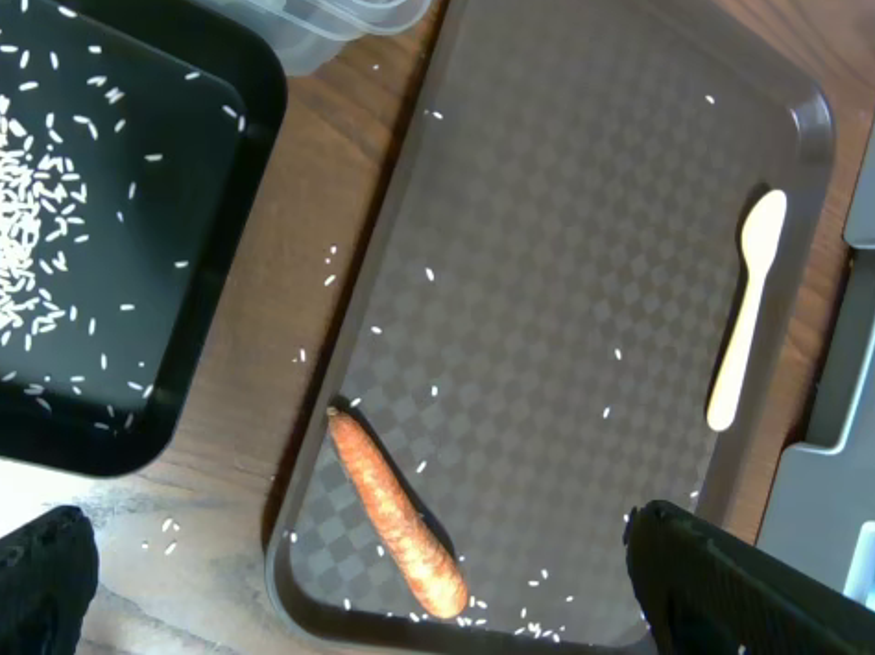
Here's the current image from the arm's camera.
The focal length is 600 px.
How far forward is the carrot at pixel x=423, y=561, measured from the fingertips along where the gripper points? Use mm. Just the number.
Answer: 146
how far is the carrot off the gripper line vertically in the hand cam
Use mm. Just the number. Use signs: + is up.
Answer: -167
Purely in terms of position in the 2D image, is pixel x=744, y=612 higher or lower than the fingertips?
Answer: Lower.
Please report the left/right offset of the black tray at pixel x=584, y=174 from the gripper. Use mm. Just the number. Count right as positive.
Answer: 131
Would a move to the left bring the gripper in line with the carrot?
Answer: No.
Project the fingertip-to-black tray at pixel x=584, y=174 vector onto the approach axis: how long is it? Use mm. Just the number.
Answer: 278
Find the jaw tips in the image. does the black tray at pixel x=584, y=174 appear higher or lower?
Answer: Higher.
